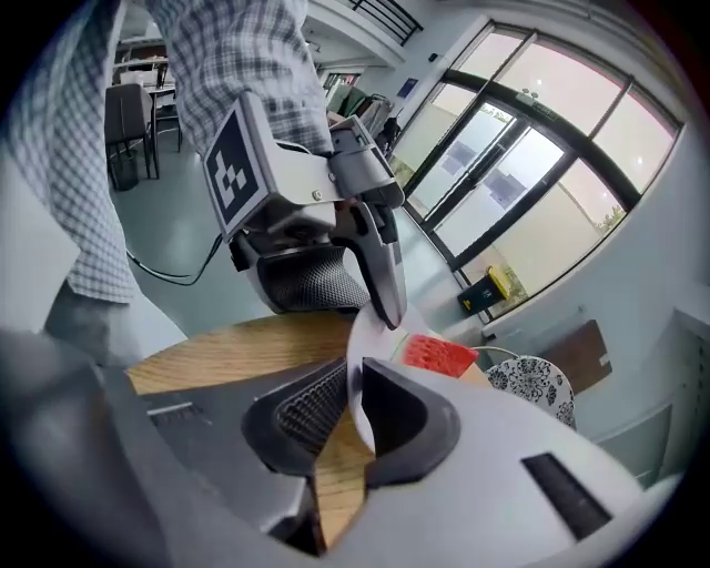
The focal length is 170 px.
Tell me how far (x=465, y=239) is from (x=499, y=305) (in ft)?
3.354

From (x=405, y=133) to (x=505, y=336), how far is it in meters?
3.611

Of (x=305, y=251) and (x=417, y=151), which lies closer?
(x=305, y=251)

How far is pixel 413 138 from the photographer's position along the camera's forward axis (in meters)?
2.428

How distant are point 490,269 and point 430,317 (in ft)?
3.315

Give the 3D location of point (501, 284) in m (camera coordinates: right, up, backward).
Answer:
(1.543, -0.073, -1.429)

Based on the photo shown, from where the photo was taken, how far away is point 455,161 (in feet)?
6.512

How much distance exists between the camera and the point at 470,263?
2066 millimetres

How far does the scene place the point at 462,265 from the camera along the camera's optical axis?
2150 millimetres

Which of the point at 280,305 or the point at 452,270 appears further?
the point at 452,270

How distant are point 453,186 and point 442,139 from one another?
2.776 feet

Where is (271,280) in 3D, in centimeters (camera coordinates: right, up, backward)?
(-6.3, -0.2, -12.0)

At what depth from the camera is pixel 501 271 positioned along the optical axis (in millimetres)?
1753

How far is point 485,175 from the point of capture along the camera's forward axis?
1.705m

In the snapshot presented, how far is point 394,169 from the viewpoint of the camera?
9.466 feet

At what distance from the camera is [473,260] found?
2.041m

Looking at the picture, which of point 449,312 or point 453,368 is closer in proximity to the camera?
point 453,368

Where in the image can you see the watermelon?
(438, 356)
